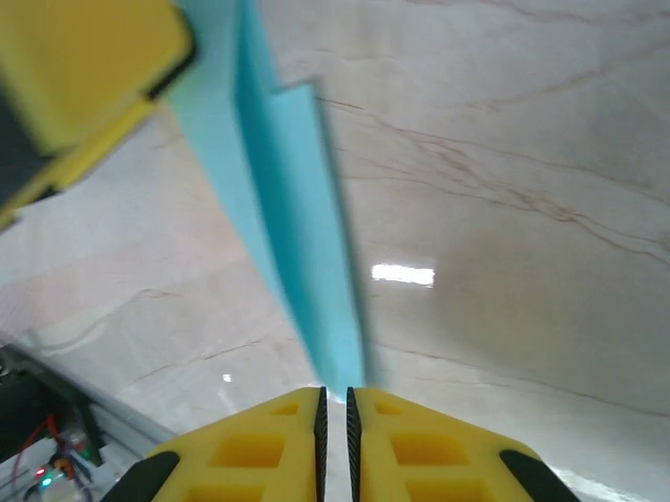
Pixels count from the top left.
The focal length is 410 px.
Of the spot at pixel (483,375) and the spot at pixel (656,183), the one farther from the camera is the spot at pixel (483,375).
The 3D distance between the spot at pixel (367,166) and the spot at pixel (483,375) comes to 0.059 m.
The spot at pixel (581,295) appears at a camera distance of 0.082 m.
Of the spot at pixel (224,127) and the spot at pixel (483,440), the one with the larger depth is the spot at pixel (224,127).
